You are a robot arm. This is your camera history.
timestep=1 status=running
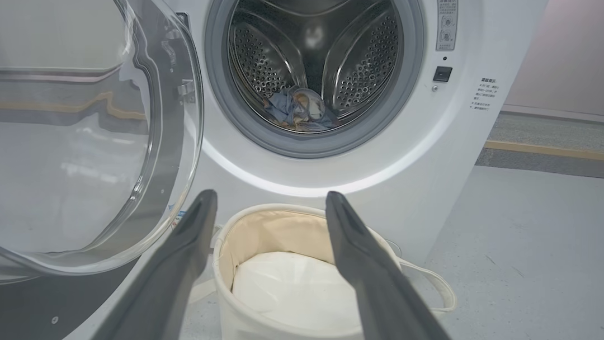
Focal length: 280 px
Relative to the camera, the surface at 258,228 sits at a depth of 22 in.
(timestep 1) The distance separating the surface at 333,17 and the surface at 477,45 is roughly 15 in.
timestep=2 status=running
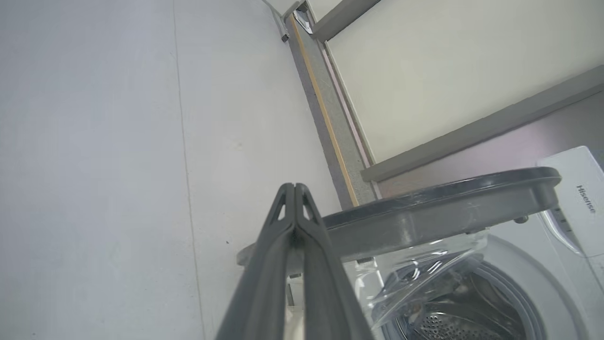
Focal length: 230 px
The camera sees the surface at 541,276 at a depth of 16 in.
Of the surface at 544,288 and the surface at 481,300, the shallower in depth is the surface at 544,288.
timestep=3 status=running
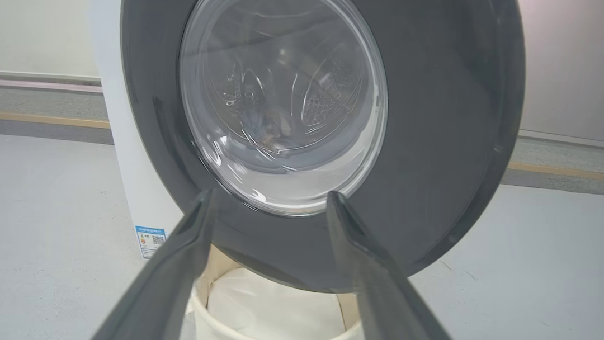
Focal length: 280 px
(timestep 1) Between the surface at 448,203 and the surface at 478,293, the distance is 12 in.
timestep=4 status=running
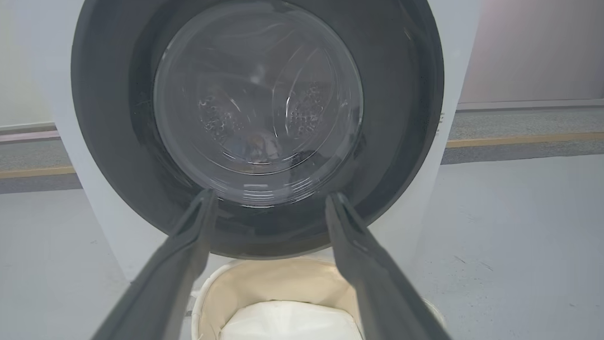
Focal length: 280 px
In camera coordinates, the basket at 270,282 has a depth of 21 in.
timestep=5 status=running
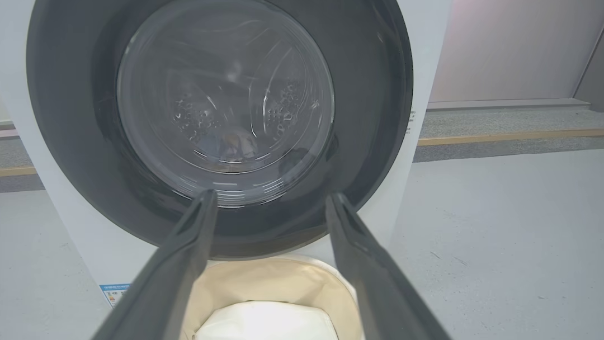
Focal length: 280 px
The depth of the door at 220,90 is 15 in.
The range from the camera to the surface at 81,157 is 13 in.
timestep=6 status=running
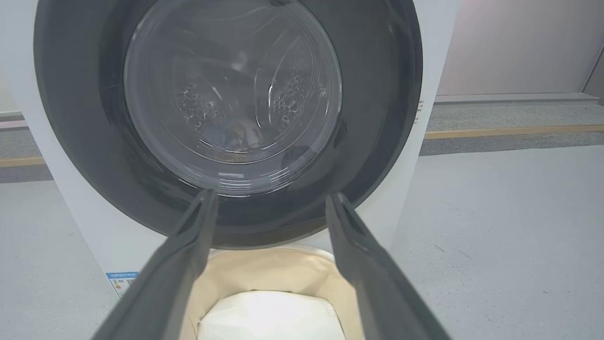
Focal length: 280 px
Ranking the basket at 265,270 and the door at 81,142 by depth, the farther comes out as the basket.
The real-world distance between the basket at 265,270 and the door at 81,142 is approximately 15 in.
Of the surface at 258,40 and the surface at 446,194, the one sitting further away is the surface at 446,194.
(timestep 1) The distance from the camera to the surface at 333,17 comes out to 26 in.
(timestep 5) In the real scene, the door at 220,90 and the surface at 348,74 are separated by 7 in, point to point.
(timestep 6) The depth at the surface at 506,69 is 60 in.
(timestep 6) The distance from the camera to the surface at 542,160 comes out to 48 in.
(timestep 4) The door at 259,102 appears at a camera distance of 16 in.
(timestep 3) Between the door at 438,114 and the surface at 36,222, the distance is 40 in.
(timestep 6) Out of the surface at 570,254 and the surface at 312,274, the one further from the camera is the surface at 570,254.
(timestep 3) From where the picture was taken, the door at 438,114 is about 9 in away.
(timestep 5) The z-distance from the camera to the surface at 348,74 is 13 in.
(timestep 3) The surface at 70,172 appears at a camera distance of 36 in.
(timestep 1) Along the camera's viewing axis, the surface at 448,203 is 20 in out.
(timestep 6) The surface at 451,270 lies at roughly 28 in from the camera.
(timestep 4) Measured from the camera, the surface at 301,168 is 18 in away.
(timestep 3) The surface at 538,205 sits 45 in from the camera.
